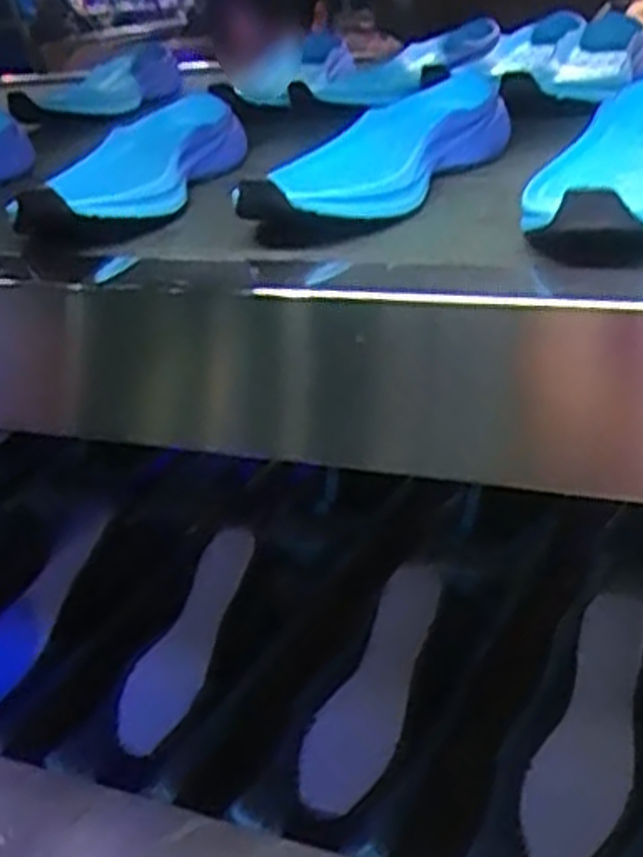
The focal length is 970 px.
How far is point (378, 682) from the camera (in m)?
0.817
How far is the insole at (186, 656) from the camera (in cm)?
90.9
